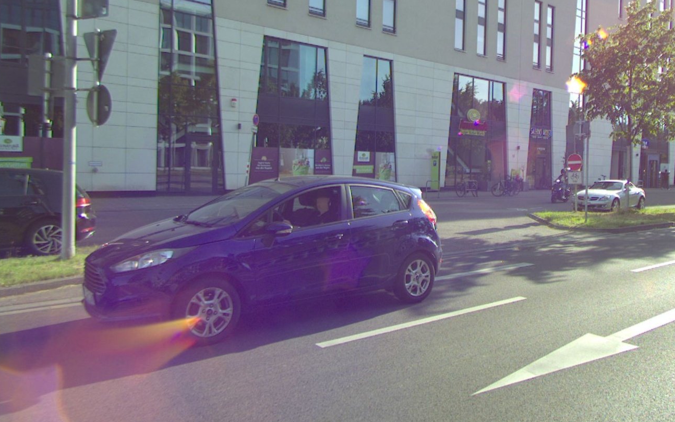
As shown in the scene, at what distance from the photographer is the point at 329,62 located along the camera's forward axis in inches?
976

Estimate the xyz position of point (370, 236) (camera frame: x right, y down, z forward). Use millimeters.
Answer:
(366, 264, 5673)

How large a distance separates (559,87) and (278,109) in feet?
74.2

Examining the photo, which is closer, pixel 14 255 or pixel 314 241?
pixel 314 241

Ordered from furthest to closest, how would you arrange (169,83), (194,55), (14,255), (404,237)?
1. (194,55)
2. (169,83)
3. (14,255)
4. (404,237)

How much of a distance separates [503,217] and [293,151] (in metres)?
10.8

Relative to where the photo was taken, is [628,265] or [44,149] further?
[44,149]

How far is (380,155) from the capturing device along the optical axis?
2719 cm

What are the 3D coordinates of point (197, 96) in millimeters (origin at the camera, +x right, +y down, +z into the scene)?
(-6392, -5099, 24498)

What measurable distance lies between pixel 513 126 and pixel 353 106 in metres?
13.0

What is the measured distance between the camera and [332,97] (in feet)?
82.2

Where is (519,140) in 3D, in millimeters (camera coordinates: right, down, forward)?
(12219, -4565, 33446)

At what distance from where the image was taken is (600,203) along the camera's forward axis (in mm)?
19336

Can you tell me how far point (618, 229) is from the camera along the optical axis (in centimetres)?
1352

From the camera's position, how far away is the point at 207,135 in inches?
868

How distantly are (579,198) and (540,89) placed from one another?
56.0 feet

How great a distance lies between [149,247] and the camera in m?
5.04

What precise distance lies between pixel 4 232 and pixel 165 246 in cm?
525

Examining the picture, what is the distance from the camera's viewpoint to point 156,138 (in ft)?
68.7

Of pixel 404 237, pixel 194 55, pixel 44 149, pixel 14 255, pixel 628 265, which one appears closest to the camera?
pixel 404 237

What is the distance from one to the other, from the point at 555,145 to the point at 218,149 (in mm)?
24820

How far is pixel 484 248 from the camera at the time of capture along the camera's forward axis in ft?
34.4
